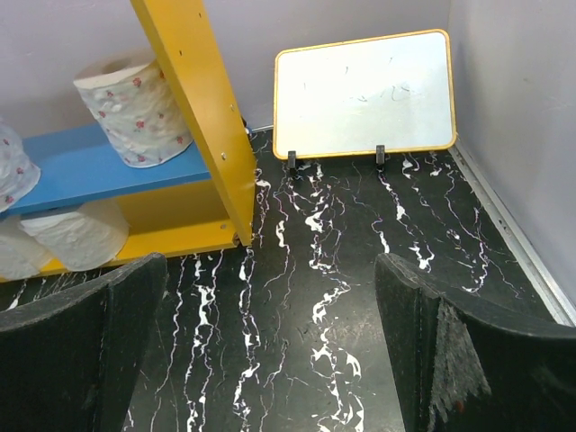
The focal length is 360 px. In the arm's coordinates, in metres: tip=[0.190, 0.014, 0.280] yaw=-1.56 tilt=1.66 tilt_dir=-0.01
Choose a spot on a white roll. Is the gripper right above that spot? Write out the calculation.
White roll: at (124, 90)
Where the gripper would land: (338, 429)
Offset right in the image ≈ -0.177 m
Offset up in the image ≈ 0.284 m
Image right, in the arm's axes = (cos(yaw), sin(yaw)) = (cos(-1.56), sin(-1.56)) = (0.011, -1.000)
Image up, in the arm's axes = (-sin(yaw), cos(yaw)) = (1.000, 0.011)
Move = offset right × image right + offset up × image up = -0.177 × (0.011, -1.000) + 0.284 × (1.000, 0.011) = (0.282, 0.180) m
New position = tip + move = (0.190, 0.014) + (0.282, 0.180) = (0.472, 0.194) m
Distance to move = √(0.282² + 0.180²) = 0.335 m
Lined up (within 0.02 m)? 0.335 ≥ 0.02, so no
